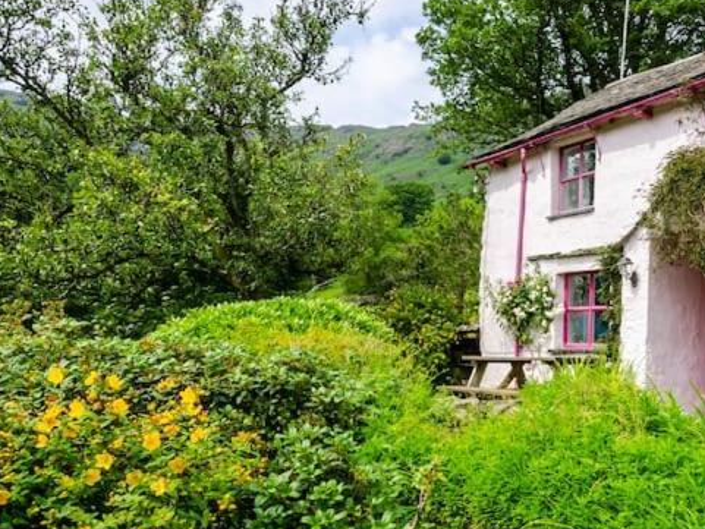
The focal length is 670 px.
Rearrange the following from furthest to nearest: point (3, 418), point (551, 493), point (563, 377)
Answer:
point (563, 377)
point (551, 493)
point (3, 418)

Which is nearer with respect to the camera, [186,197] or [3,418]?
[3,418]

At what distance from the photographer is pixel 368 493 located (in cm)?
339

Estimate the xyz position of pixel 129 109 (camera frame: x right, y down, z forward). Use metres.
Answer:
(-6.23, -4.53, 21.45)

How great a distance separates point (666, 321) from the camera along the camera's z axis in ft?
34.1

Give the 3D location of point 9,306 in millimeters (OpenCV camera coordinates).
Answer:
(-5466, 706, 12505)

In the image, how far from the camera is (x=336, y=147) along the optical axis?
68.6ft

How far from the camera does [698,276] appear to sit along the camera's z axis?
1068 cm

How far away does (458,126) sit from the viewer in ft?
86.1

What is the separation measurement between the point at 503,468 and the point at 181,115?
1739 cm

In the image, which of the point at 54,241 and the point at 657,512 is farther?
the point at 54,241

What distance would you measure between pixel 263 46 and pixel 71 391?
18615mm

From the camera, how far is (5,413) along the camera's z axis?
3.19 metres

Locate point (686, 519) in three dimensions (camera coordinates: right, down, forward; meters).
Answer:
(1.89, 1.45, 3.52)

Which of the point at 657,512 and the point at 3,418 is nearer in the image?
the point at 3,418

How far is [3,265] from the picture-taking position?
60.2ft

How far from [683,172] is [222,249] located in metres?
12.9

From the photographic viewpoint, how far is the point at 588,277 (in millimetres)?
13304

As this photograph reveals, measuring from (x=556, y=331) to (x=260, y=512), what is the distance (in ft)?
38.8

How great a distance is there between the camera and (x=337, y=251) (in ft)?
66.7

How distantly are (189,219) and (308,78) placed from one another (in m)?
6.65

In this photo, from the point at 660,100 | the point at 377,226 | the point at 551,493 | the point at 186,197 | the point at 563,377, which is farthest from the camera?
the point at 377,226

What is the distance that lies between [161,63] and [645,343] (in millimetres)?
16764
